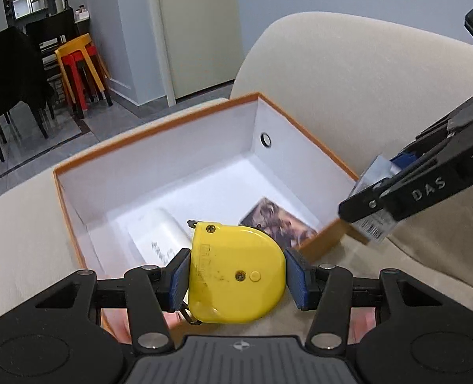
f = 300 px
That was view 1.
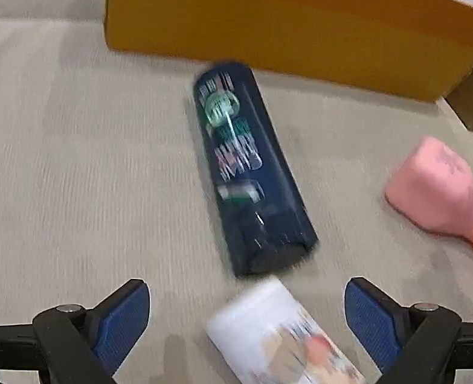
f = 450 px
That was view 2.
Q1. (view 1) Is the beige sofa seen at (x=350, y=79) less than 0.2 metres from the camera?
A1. No.

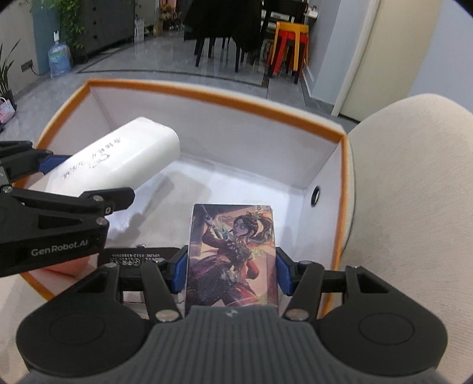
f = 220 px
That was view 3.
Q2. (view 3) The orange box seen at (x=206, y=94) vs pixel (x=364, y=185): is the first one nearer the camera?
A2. Yes.

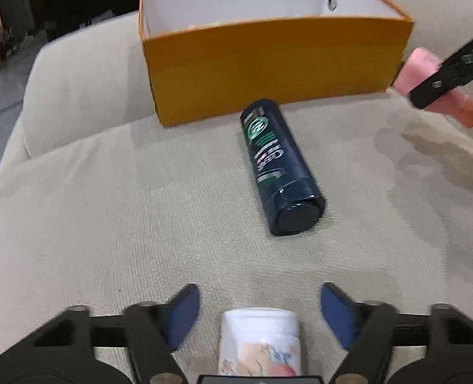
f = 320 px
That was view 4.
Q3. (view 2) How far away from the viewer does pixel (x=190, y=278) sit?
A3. 0.215 metres.

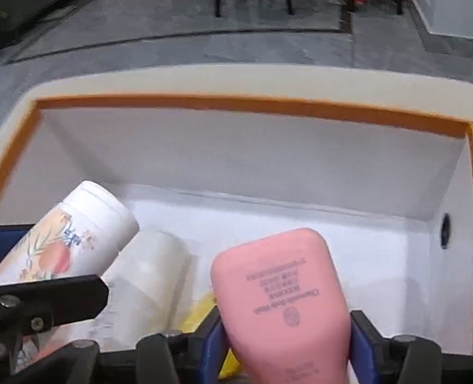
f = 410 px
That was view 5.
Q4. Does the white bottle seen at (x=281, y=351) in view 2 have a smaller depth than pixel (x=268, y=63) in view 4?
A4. Yes.

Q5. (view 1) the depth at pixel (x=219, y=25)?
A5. 1.829 metres.

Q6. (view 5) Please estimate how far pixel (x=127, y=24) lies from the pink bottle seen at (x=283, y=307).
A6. 2.430 metres.

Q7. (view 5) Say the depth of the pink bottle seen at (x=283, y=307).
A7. 0.114 metres.

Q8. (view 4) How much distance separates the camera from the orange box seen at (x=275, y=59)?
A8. 0.285 metres.

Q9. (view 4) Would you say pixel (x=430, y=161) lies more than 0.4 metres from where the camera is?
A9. No.

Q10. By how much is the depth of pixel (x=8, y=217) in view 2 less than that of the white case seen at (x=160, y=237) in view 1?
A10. 0.115 metres.

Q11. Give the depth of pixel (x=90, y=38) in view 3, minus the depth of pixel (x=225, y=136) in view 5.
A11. 1.454 metres.

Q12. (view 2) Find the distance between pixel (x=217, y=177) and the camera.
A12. 0.234 metres.

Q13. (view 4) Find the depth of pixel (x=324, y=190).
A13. 0.246 metres.

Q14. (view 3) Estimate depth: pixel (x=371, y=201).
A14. 0.268 metres.

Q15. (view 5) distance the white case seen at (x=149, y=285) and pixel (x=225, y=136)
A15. 0.110 metres.

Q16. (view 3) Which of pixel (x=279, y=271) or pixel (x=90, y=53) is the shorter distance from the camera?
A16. Pixel (x=279, y=271).

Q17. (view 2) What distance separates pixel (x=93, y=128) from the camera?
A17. 0.262 metres.

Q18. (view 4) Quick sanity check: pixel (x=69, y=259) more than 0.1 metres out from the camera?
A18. Yes.

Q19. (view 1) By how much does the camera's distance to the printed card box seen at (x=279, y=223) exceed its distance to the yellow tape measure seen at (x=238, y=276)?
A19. 0.239 metres.

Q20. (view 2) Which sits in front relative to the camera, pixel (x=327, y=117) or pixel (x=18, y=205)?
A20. Pixel (x=18, y=205).

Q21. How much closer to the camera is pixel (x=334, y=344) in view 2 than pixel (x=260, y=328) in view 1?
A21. 0.100 metres.

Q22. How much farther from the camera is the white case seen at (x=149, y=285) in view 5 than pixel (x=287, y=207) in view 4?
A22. 0.065 metres.

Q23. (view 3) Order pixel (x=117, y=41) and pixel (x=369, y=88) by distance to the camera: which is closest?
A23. Pixel (x=369, y=88).

